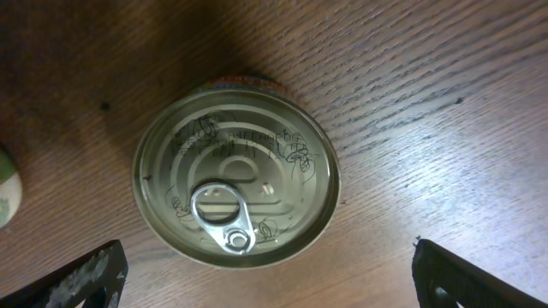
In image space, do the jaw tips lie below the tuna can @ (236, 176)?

yes

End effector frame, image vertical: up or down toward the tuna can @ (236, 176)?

up

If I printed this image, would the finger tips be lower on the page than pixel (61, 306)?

no

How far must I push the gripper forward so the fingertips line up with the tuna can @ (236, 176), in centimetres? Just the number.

1.9

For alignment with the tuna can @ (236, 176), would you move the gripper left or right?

left

